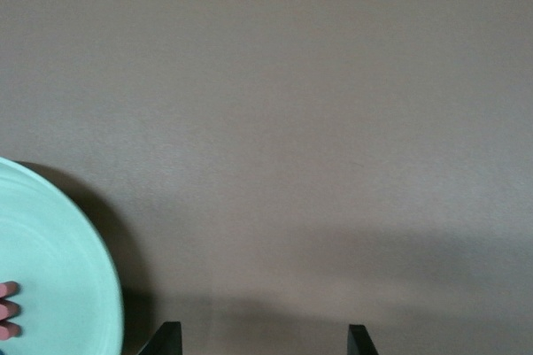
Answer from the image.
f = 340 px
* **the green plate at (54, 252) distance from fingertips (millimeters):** 152
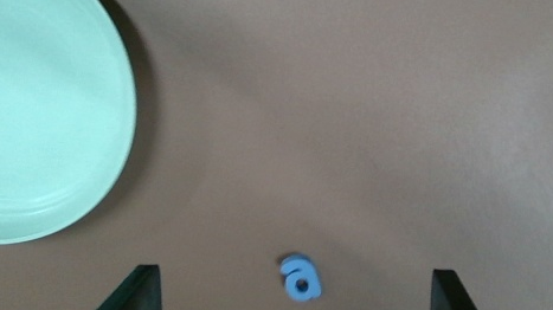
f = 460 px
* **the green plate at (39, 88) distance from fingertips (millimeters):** 241
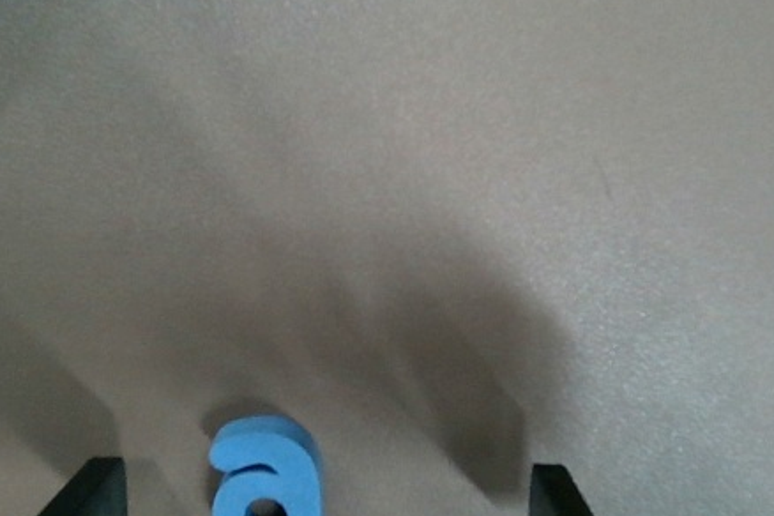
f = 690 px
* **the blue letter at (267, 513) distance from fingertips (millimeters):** 17
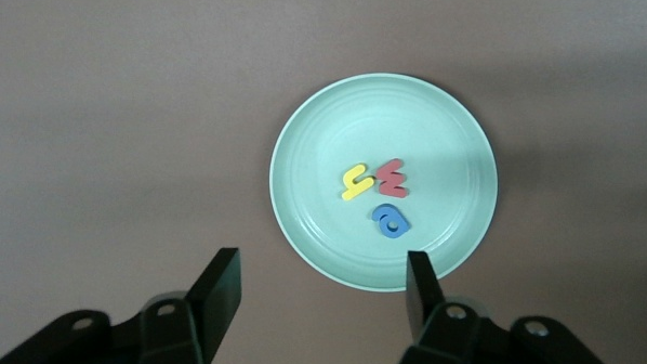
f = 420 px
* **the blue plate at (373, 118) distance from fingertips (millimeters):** 231
